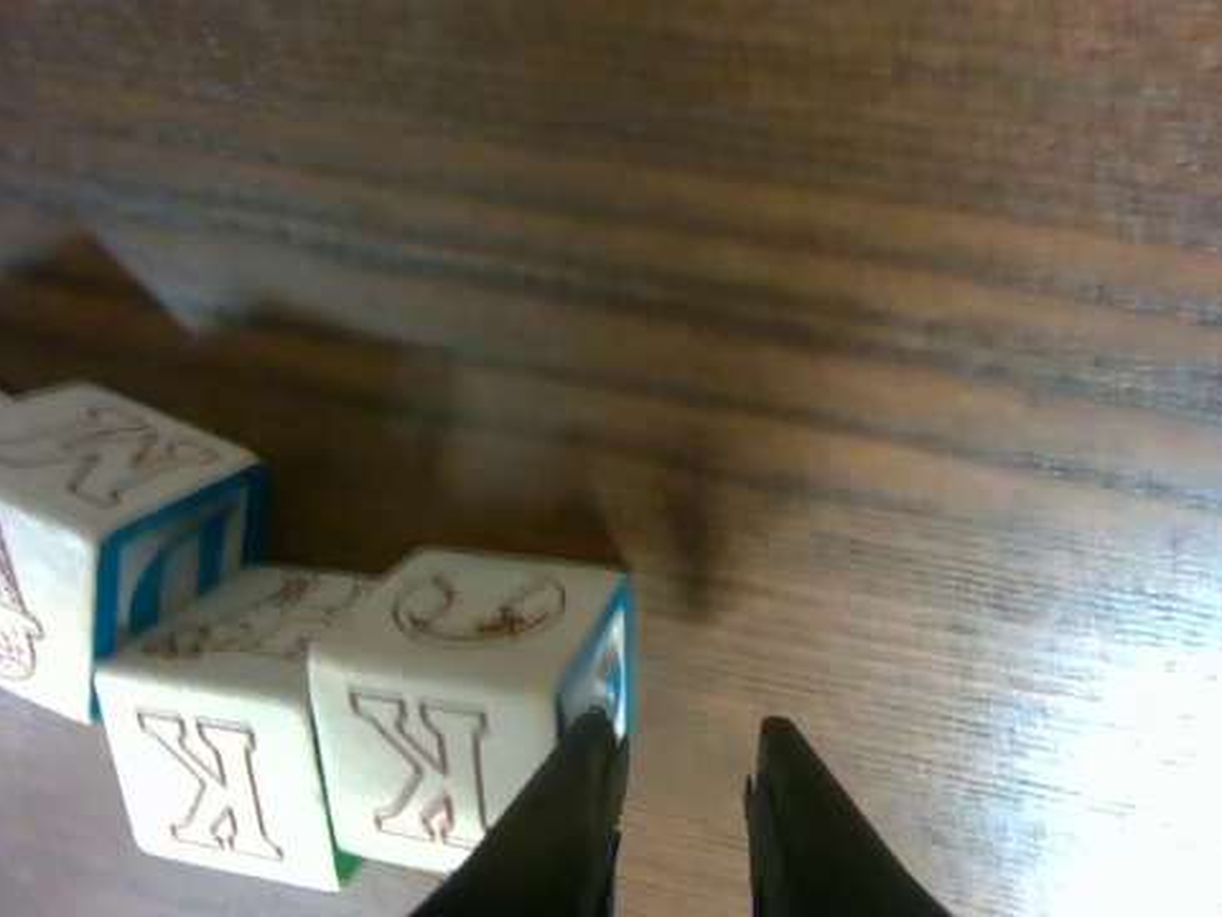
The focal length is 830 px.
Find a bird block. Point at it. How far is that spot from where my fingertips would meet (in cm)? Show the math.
Where the fingertips would meet: at (678, 759), depth ≈ 9.5 cm
Bird block: at (204, 686), depth ≈ 9.7 cm
Ahead = object depth - fingertip depth = 9.7 - 9.5 = 0.2 cm
Right of the fingertips ≈ -5.6 cm
Down from the fingertips ≈ -0.7 cm
Distance = √(ahead² + right² + down²) = √(0.2² + (-5.6)² + (-0.7)²) = 5.6 cm
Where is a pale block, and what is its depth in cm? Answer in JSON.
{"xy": [72, 510], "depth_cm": 9.8}
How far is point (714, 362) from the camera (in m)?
0.10
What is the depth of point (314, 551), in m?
0.12
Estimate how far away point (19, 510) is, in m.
0.10
